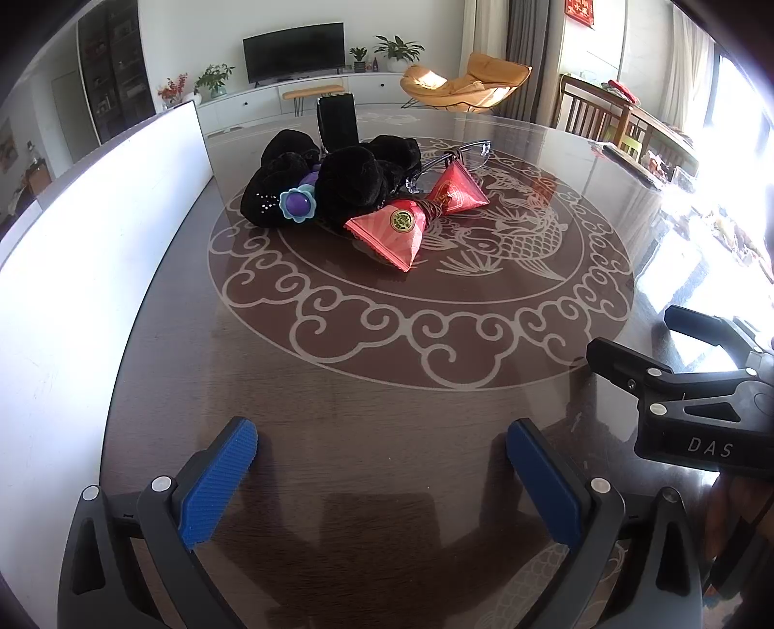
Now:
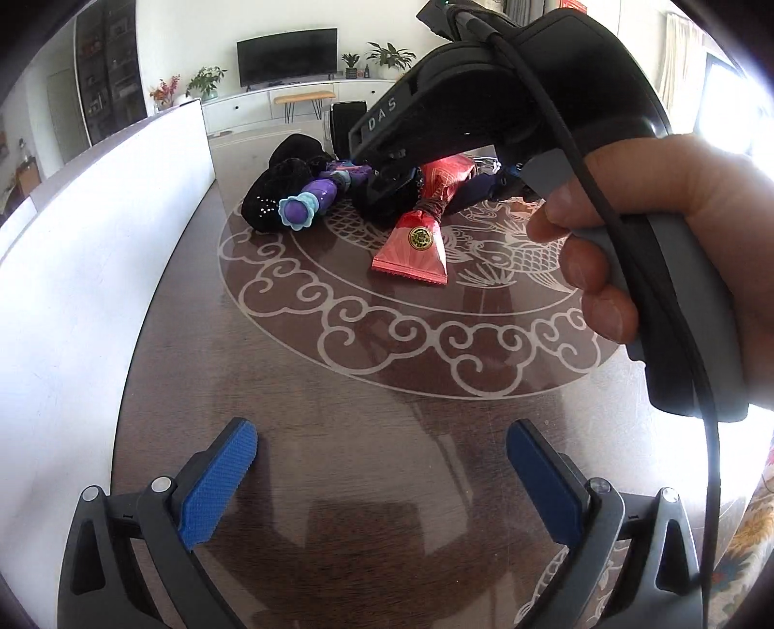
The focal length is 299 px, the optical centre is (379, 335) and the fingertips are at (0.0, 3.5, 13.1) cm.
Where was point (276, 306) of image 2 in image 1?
[255, 297]
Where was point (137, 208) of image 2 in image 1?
[132, 206]
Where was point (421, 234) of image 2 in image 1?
[403, 217]
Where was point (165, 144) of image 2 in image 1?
[160, 144]
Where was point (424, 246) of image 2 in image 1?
[404, 229]
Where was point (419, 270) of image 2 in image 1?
[394, 256]
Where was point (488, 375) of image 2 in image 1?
[462, 365]
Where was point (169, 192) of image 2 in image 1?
[162, 190]
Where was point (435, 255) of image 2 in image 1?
[414, 239]
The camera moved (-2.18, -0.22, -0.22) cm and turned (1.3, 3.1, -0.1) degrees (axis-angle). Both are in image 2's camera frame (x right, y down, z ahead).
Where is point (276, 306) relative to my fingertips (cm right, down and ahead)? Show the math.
In image 1: (255, 297)
Lens distortion: too large to triangulate
Estimated depth ≈ 15.5 cm
Right of the camera ≈ -5.6 cm
Down from the camera ≈ -1.6 cm
From the fingertips = (right, down, depth) − fingertips = (-5.6, -1.6, 15.5) − (0.0, 3.5, 13.1) = (-5.6, -5.1, 2.4) cm
Between the fingers? no
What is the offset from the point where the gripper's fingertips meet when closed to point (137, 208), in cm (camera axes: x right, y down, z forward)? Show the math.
In image 1: (132, 206)
Lens distortion: too large to triangulate
Estimated depth ≈ 12.8 cm
Right of the camera ≈ -15.3 cm
Down from the camera ≈ -8.0 cm
From the fingertips = (right, down, depth) − fingertips = (-15.3, -8.0, 12.8) − (0.0, 3.5, 13.1) = (-15.3, -11.5, -0.3) cm
Between the fingers? no
